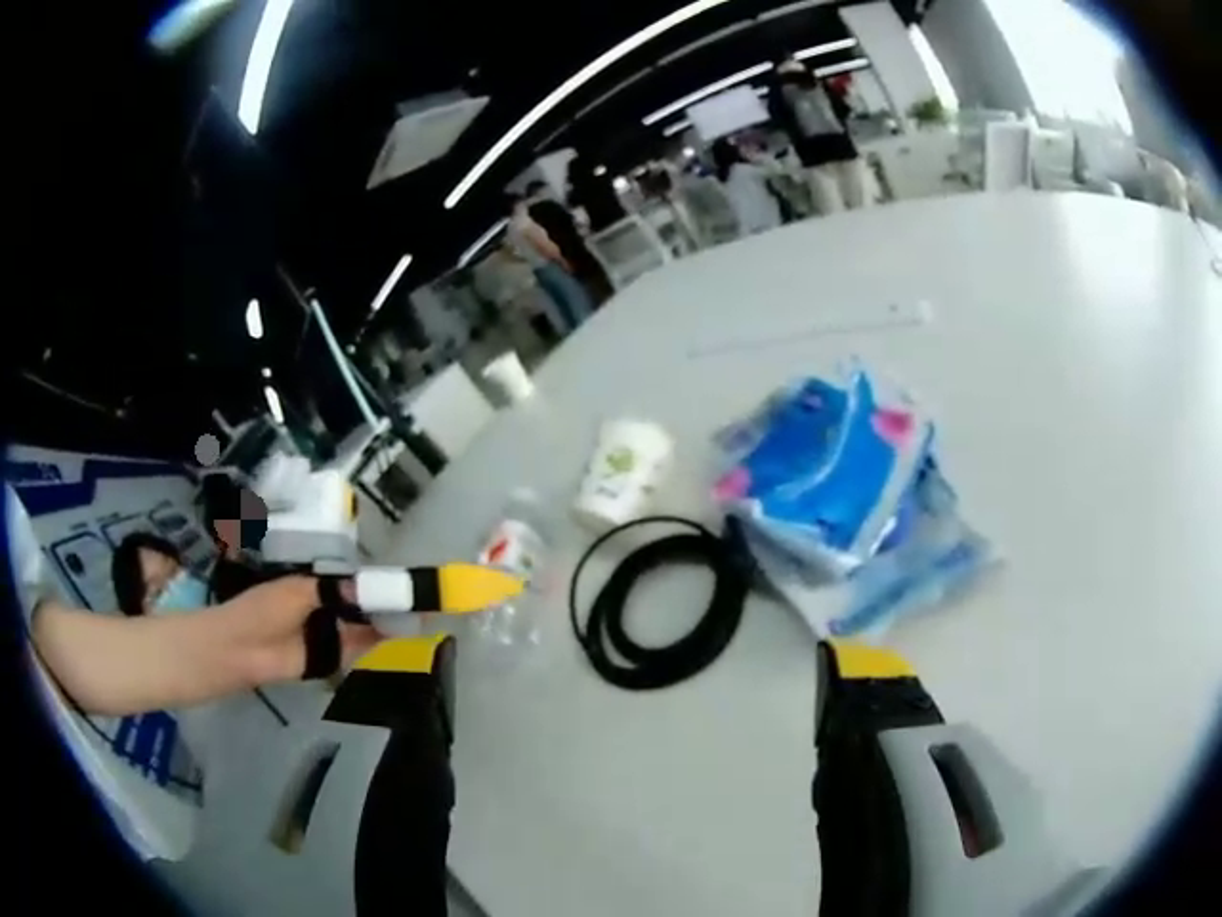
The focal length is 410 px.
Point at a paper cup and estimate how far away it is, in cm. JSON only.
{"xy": [631, 463], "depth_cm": 29.5}
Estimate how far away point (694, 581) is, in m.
0.250
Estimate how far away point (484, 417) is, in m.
2.105
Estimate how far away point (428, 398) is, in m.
1.883
